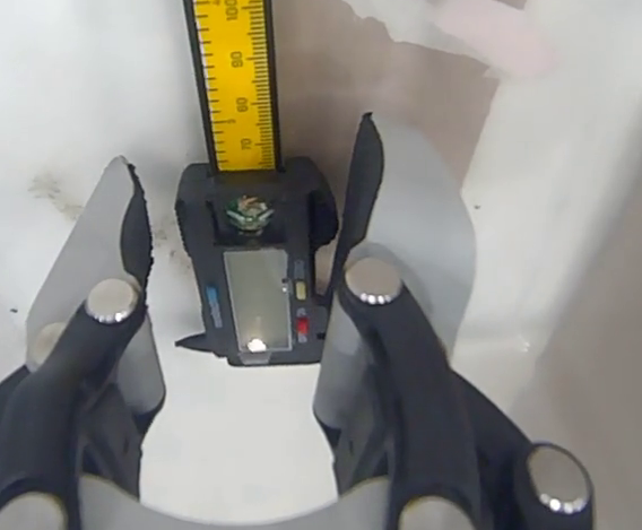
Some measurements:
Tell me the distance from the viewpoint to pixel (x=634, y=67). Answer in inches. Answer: 4.5 in
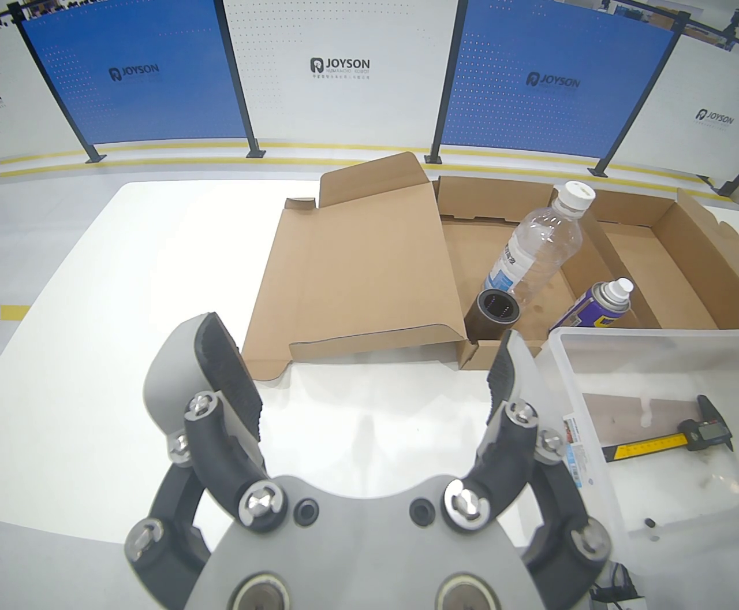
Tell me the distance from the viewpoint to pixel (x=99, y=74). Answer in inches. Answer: 70.9 in
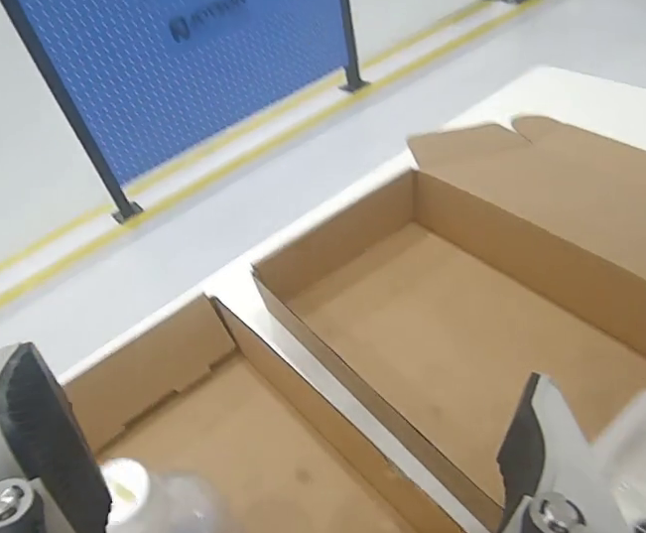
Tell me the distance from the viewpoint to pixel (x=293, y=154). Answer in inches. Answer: 95.6 in
